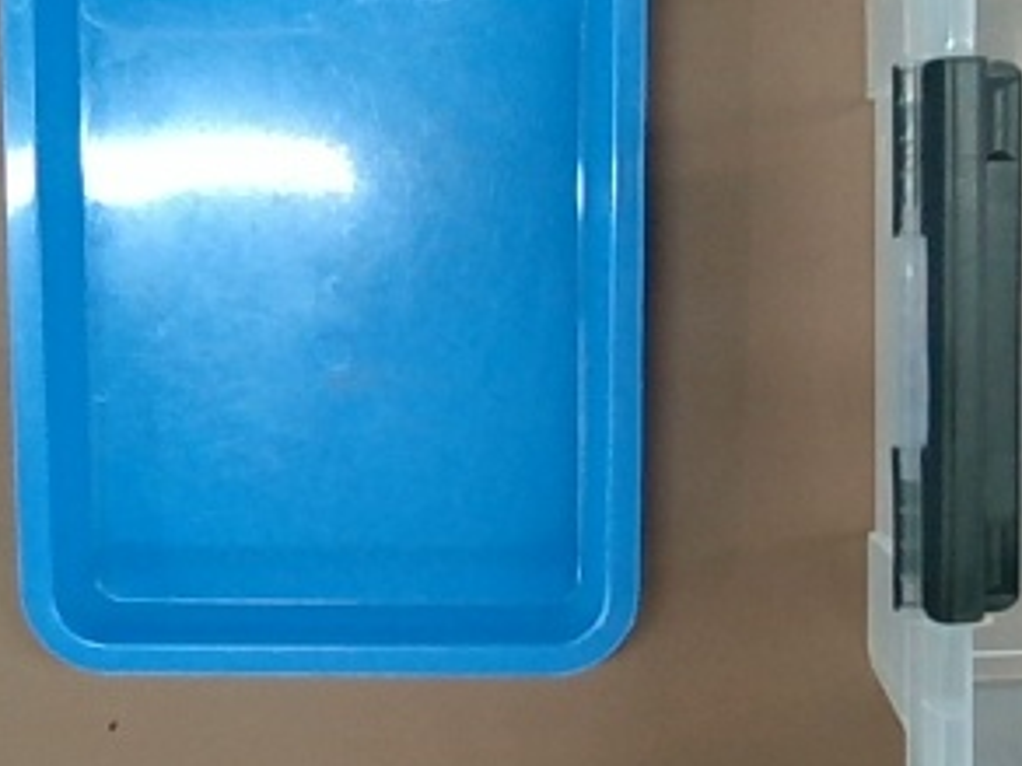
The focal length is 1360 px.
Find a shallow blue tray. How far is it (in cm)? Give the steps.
Position in the image: (323, 274)
Endpoints: (8, 276), (645, 276)
Size in the image = 645 - 8 = 637 px
Physical size ≈ 26.7 cm
Depth = focal length · physical size / size in the image = 1360 · 26.7 / 637 = 57.0 cm
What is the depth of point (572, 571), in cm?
60.5
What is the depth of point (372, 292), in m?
0.59
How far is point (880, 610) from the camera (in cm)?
59.4
